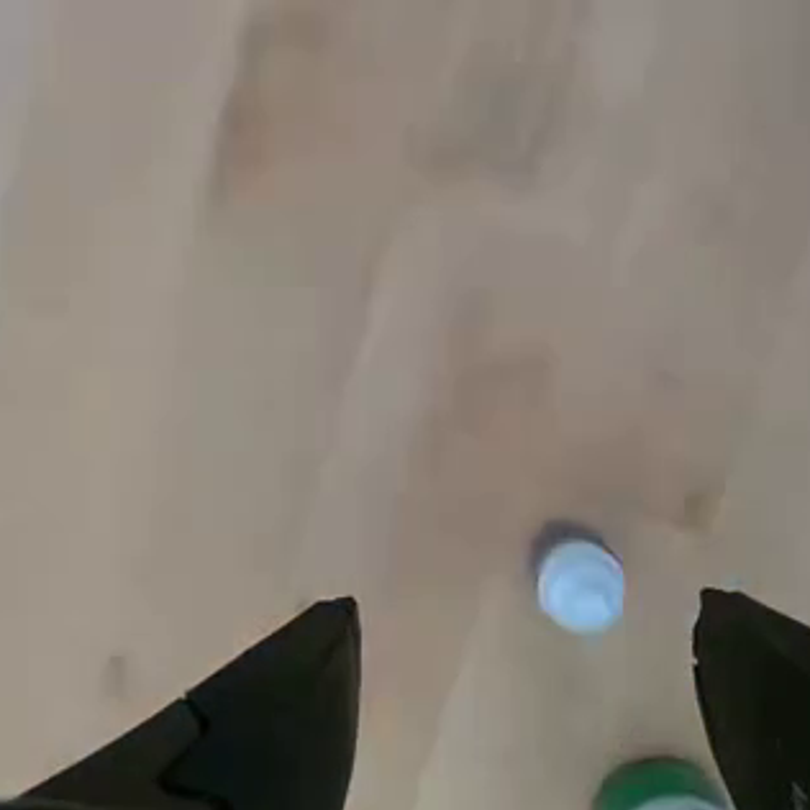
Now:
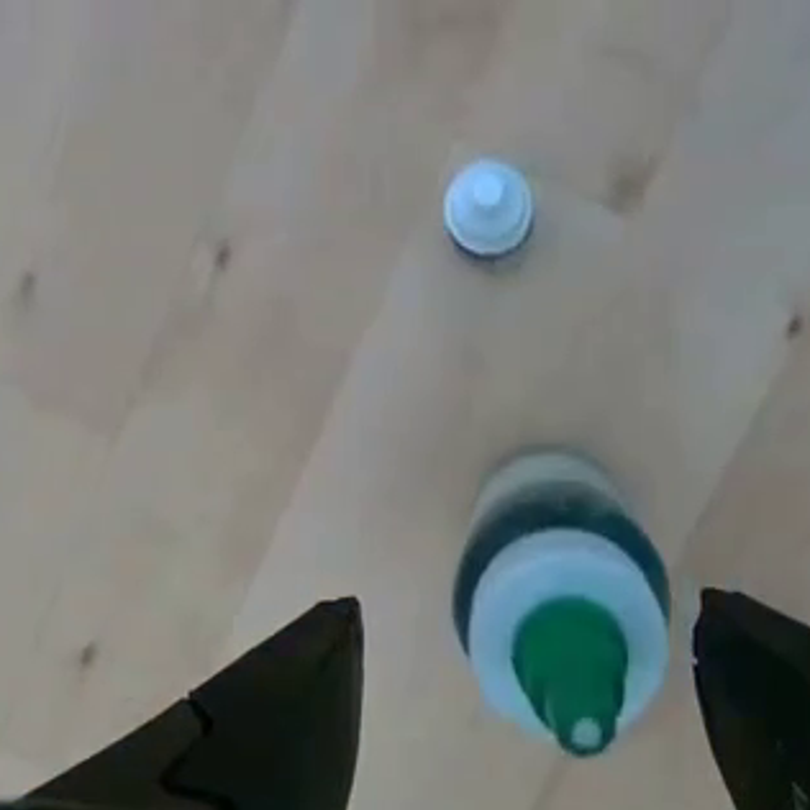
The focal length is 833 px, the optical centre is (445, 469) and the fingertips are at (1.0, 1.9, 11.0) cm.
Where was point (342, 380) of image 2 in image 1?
[439, 728]
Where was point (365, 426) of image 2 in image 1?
[469, 766]
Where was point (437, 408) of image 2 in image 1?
[537, 739]
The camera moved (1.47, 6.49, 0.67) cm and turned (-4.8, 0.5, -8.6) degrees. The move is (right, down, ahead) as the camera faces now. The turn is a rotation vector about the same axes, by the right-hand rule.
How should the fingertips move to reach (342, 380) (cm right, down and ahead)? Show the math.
Same point in image 1: (439, 728)
Lens distortion: small
With the camera's turn undone = (439, 728) rotated by (4.8, -0.5, 8.6) degrees = (399, 649)
Disparity in y = 649 - 380 = 269 px
Pixels from centre = 649 - 469 = 180 px
Depth = (focal length * move down - pixels from centre * move ahead) / disparity = (833 * 6.49 - 180 * 0.67) / 269 = (5406.17 - 120.6) / 269 = 5285.57 / 269 = 19.6 cm
Right of the camera = (x - centre x) * depth / focal length = (342 - 445) * 19.6 / 833 = -2.4 cm
Down from the camera = (y - centre y) * depth / focal length = (380 - 469) * 19.6 / 833 = -2.1 cm
From the fingertips = (right, down, depth) - fingertips = (-2.4, -2.1, 19.6) - (1.0, 1.9, 11.0) = (-3.4, -4.0, 8.6) cm
Between the fingers? no
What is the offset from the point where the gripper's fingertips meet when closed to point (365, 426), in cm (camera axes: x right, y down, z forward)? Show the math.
Same point in image 1: (469, 766)
Lens distortion: small
With the camera's turn undone = (469, 766) rotated by (4.8, -0.5, 8.6) degrees = (423, 689)
Disparity in y = 689 - 426 = 263 px
Pixels from centre = 689 - 469 = 220 px
Depth = (focal length * move down - pixels from centre * move ahead) / disparity = (833 * 6.49 - 220 * 0.67) / 263 = (5406.17 - 147.4) / 263 = 5258.77 / 263 = 20.0 cm
Right of the camera = (x - centre x) * depth / focal length = (365 - 445) * 20.0 / 833 = -1.9 cm
Down from the camera = (y - centre y) * depth / focal length = (426 - 469) * 20.0 / 833 = -1.0 cm
From the fingertips = (right, down, depth) - fingertips = (-1.9, -1.0, 20.0) - (1.0, 1.9, 11.0) = (-2.9, -2.9, 9.0) cm
Between the fingers? no
